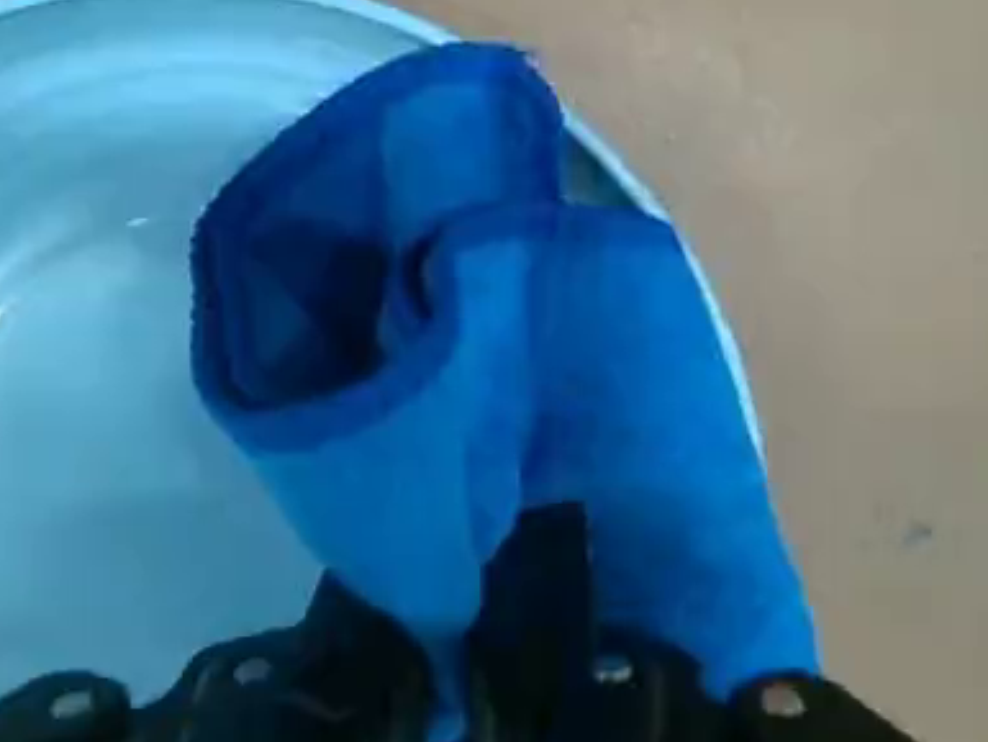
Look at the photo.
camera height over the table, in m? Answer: 0.193 m
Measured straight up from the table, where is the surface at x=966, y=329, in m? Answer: 0.000 m
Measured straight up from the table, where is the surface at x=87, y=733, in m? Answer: 0.107 m
